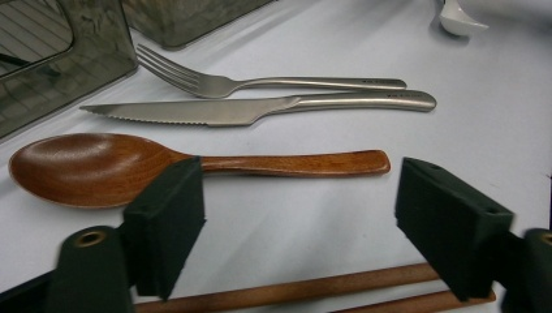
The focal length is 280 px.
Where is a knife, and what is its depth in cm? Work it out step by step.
Pixel: (232, 112)
Edge pixels: (118, 117), (435, 102)
Apparent size = sqrt((435 - 118)^2 + (117 - 102)^2) = 317 px
Actual size ≈ 20.9 cm
Distance = focal length * actual size / apparent size = 280 * 20.9 / 317 = 18.5 cm
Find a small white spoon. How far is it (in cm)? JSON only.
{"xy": [461, 25], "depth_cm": 26.7}
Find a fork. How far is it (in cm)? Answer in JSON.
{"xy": [203, 85], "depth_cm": 18.7}
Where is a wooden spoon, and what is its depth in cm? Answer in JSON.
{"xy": [86, 171], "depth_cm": 12.5}
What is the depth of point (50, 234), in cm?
12.1
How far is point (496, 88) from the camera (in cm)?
23.5
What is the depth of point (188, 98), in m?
0.181
